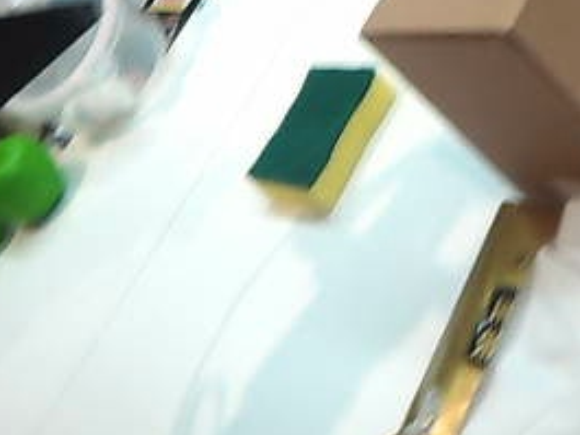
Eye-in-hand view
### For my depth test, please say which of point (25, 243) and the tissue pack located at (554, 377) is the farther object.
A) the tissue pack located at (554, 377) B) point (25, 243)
B

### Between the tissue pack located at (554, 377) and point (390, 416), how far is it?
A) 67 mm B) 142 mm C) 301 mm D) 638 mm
B

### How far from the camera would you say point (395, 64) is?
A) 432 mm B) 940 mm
A

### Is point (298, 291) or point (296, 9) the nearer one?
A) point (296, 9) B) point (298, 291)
B

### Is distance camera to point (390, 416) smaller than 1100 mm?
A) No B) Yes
B

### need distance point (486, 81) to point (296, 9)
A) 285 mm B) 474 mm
B

